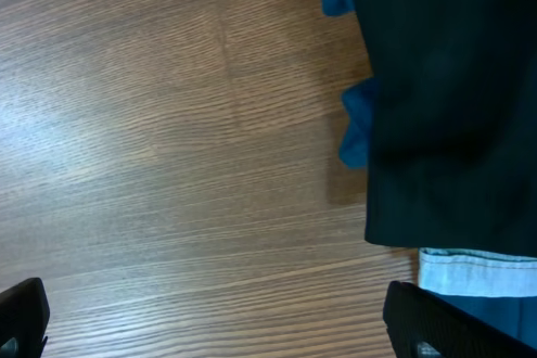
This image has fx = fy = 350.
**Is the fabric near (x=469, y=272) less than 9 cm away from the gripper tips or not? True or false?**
false

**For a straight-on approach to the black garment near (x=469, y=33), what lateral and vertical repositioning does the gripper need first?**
12.0 cm to the right; 6.1 cm up

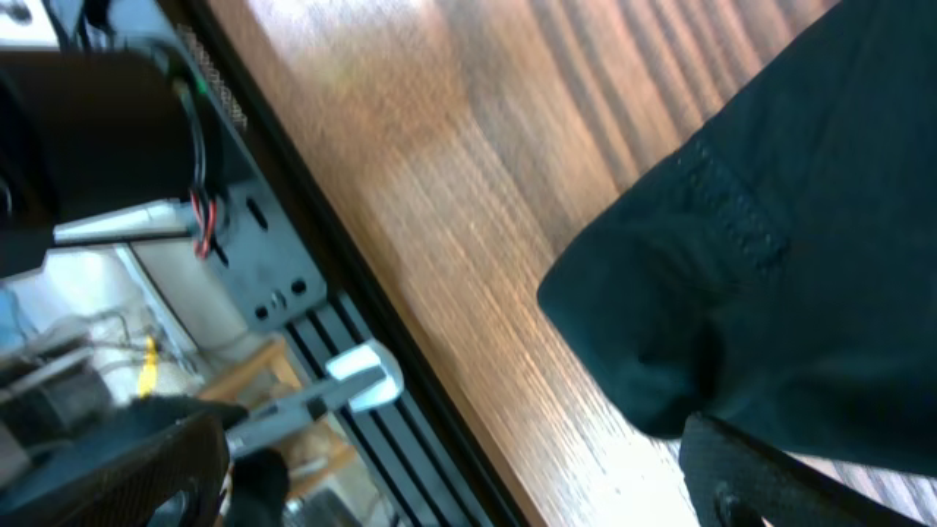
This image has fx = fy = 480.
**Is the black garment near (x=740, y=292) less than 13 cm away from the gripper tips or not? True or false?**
true

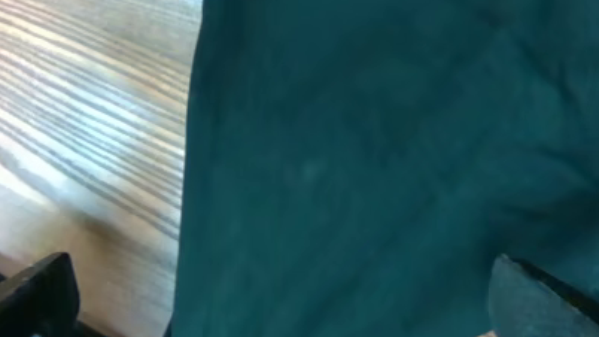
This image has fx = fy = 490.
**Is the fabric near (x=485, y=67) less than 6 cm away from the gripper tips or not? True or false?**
false

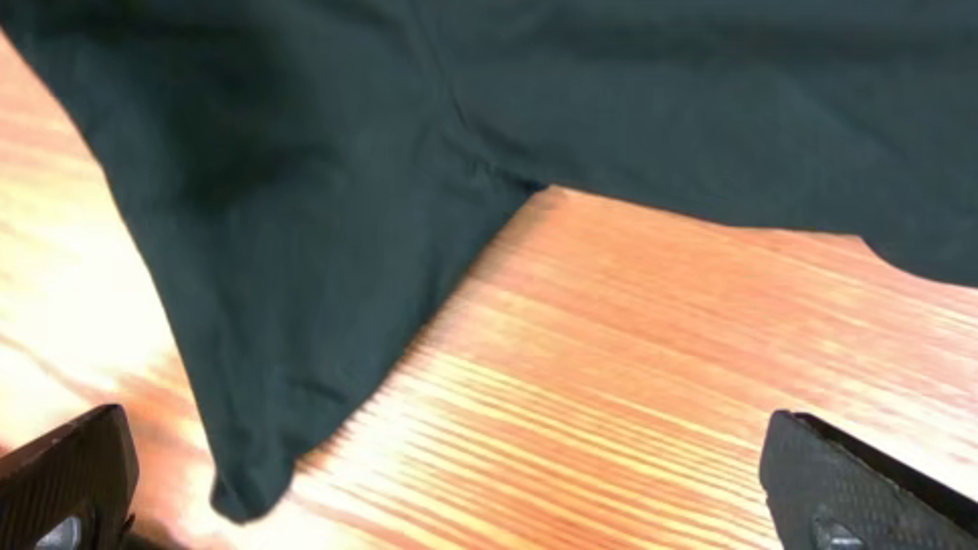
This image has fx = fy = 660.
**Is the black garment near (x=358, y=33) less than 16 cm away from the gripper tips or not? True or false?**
false

